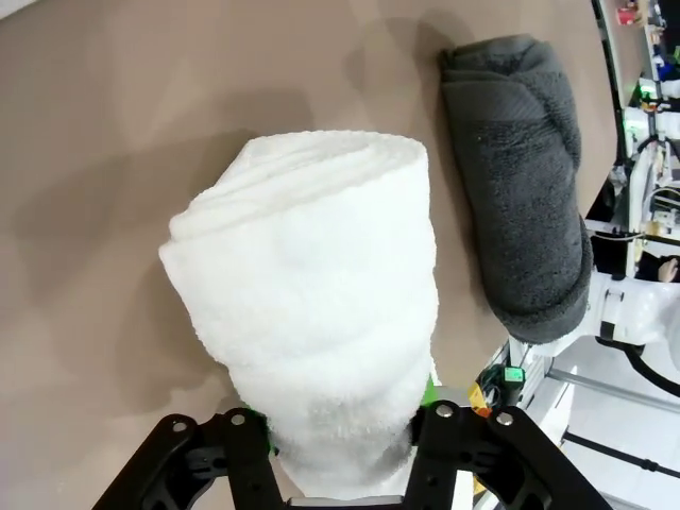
<question>Which is nearer to the camera, would you say: the white towel at (320, 308) or the surface at (107, 219)? Tell me briefly.</question>
<answer>The white towel at (320, 308) is the nearer one.</answer>
<question>How far from the white towel at (320, 308) is the surface at (503, 63)? Round it. Tell me briefly.</question>
<answer>It comes to 0.16m.</answer>
<question>please estimate depth for the surface at (503, 63)
Round it. Tell me briefly.</question>
<answer>About 0.17m.</answer>
